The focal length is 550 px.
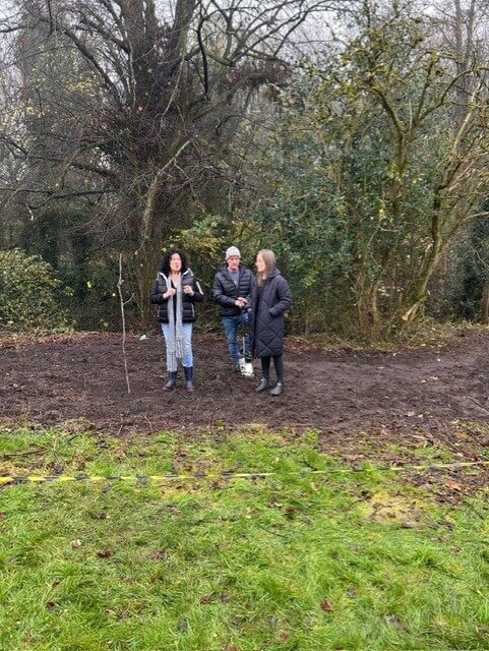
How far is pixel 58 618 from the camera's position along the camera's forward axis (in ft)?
8.53

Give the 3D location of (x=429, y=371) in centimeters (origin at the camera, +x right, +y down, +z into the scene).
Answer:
(248, 62, 730)

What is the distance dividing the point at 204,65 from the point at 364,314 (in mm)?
5333

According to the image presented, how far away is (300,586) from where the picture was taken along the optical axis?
2.85 meters

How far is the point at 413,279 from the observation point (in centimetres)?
915

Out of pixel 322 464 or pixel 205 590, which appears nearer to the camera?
pixel 205 590

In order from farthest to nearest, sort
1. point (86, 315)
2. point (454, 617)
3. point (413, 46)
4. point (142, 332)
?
point (86, 315), point (142, 332), point (413, 46), point (454, 617)

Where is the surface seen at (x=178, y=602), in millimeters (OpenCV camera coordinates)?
(-331, 1386, 2727)

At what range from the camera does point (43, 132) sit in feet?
35.3

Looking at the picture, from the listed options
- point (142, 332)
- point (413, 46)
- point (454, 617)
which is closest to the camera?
point (454, 617)

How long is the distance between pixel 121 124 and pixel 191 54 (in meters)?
1.83

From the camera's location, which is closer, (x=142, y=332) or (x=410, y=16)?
(x=410, y=16)

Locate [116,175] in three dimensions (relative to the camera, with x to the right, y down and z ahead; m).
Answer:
(-2.55, -2.98, 10.84)

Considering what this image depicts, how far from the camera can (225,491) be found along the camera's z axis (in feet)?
12.8

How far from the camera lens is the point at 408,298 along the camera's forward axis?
30.1 ft

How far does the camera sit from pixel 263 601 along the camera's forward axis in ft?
9.04

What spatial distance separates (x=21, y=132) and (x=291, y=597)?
1118 cm

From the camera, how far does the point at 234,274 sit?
6.80m

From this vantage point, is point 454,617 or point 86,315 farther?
point 86,315

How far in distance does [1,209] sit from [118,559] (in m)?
9.99

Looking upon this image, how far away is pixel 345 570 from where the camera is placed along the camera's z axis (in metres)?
2.99

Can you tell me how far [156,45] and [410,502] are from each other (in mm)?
9338

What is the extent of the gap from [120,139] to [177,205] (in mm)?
1590
